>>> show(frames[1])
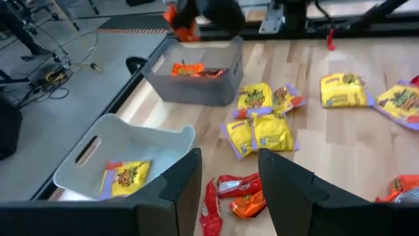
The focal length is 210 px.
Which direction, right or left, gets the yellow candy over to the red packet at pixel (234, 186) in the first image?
left
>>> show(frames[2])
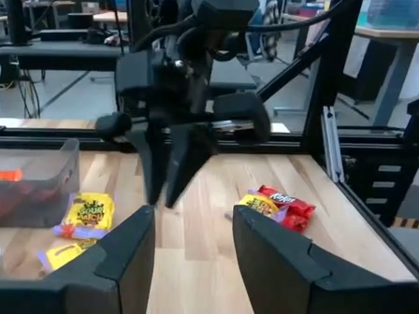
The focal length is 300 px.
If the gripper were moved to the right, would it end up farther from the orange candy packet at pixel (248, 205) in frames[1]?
no
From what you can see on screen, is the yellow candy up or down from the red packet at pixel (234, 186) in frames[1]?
up
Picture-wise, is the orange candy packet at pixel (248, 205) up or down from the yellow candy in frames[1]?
down
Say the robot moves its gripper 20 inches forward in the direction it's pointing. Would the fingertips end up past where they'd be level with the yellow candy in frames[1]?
yes
